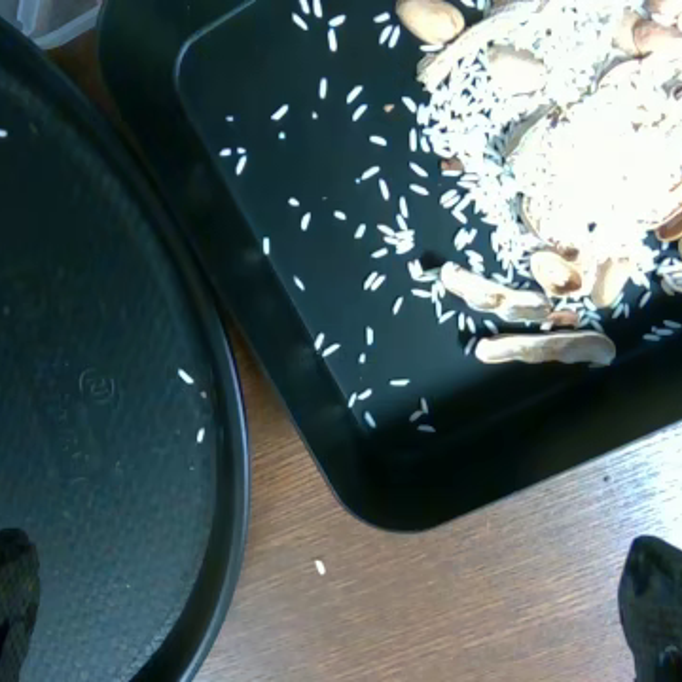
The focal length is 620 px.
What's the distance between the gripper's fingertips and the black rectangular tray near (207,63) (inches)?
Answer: 6.9 inches
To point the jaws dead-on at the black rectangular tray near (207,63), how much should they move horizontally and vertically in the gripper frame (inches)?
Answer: left 1.6 inches, up 2.8 inches
